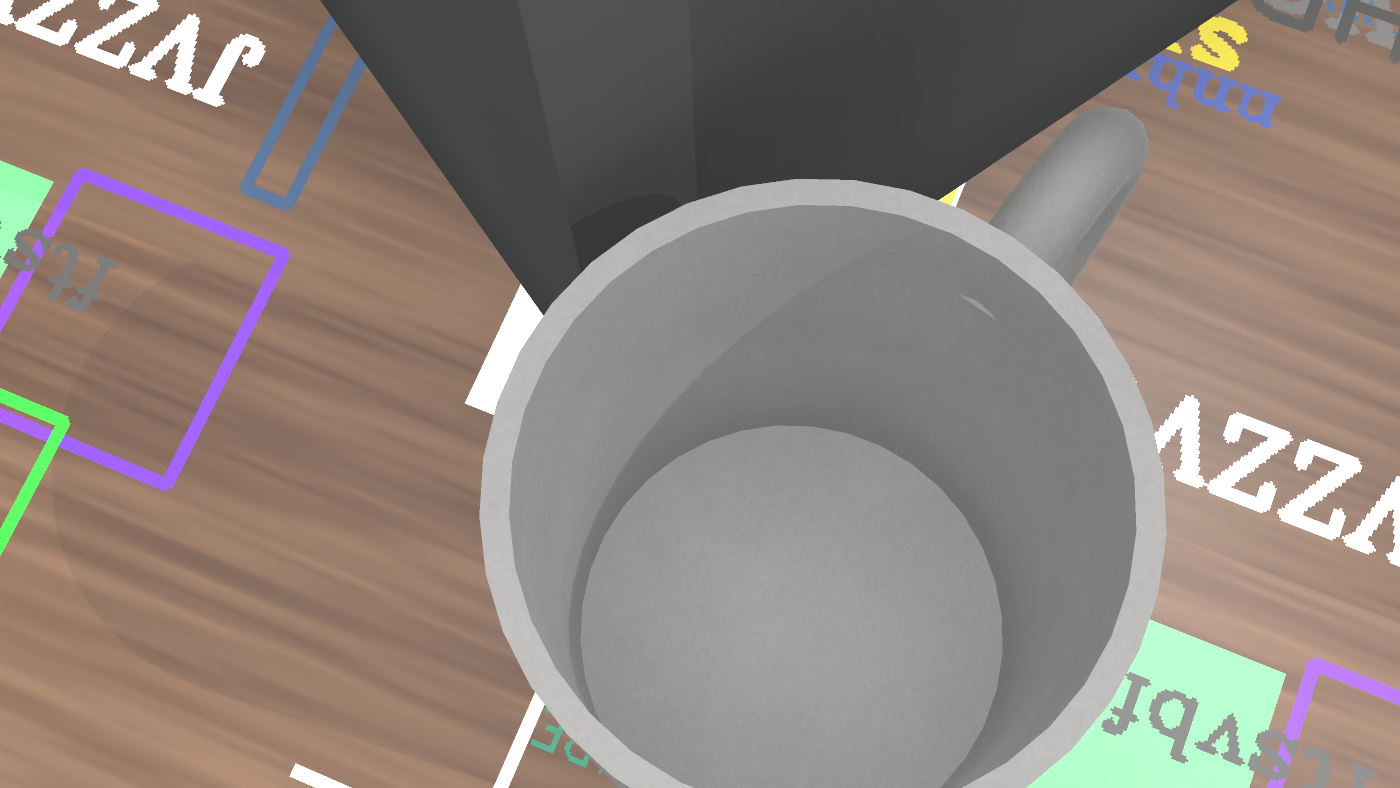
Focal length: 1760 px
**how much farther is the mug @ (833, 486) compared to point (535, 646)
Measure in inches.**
about 3.8 in

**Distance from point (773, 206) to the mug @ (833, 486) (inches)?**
about 3.6 in

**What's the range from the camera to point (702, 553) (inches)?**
about 10.6 in

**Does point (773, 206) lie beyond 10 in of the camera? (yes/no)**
no

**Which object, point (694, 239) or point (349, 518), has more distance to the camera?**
point (349, 518)

